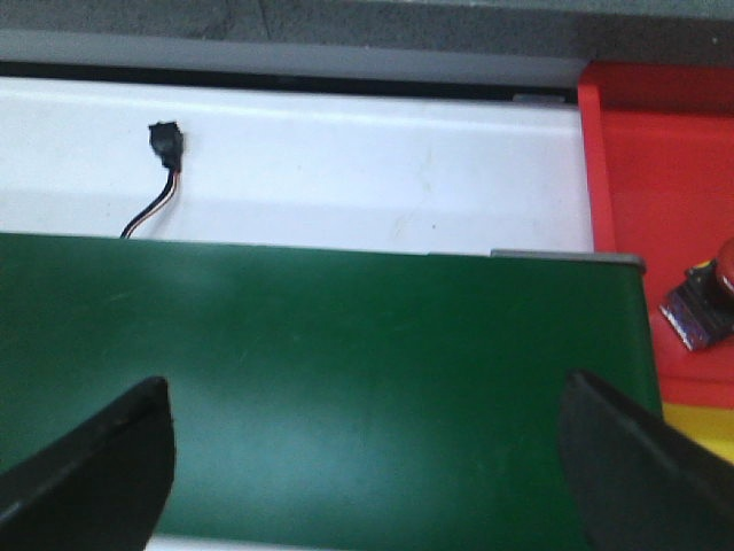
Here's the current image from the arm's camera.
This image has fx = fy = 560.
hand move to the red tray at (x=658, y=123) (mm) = 210 to the right, 20 up, 328 forward
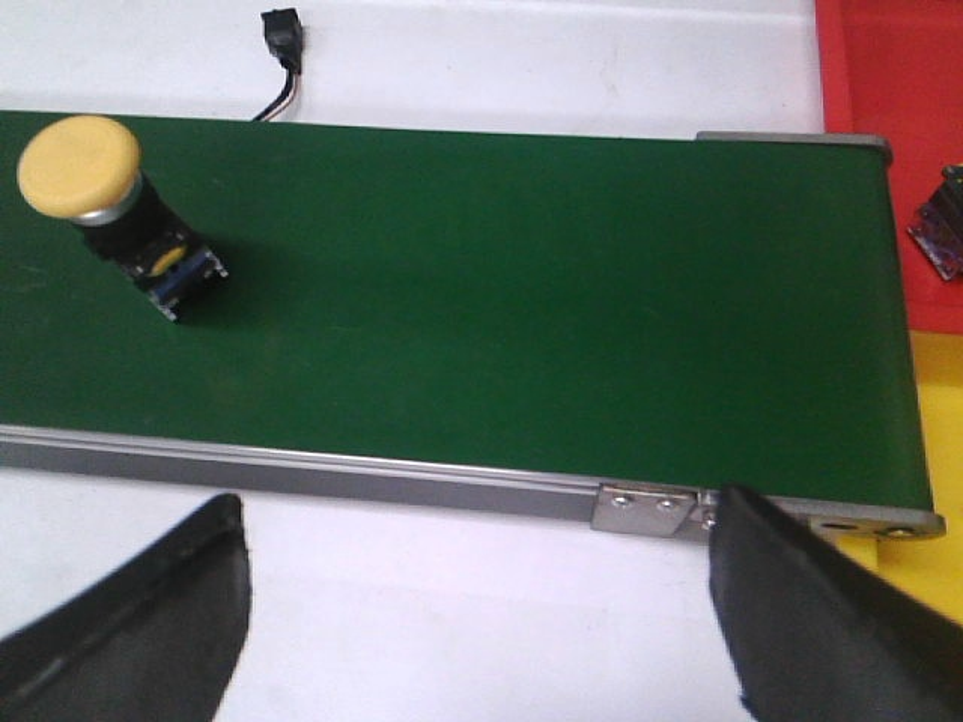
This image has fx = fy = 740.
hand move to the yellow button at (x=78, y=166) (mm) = 124 to the left, 42 up, 131 forward
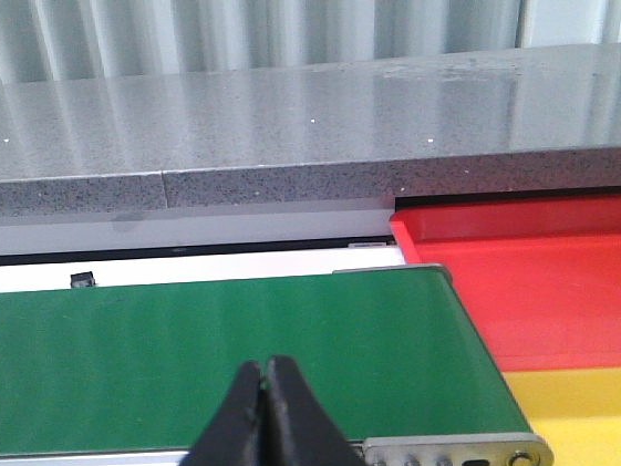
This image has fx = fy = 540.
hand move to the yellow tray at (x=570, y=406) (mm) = 179 to the right, 130 down, 179 forward
